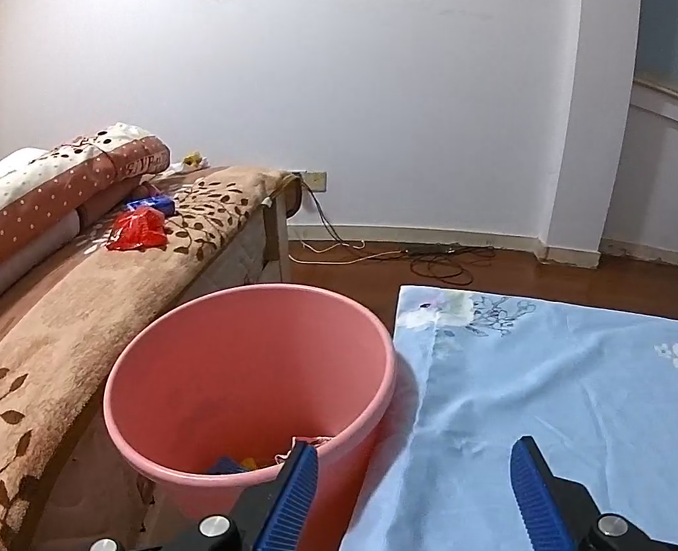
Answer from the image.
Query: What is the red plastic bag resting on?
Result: the brown leaf-patterned blanket
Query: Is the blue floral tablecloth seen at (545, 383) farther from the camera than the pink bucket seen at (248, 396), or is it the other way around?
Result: pink bucket
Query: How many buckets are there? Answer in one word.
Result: one
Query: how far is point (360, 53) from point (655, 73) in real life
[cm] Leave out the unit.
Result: 141.1
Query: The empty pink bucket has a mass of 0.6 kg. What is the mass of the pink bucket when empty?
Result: 0.6 kg
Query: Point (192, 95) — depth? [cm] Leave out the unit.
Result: 167.7
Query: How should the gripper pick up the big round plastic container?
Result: grip it firmly by the rim
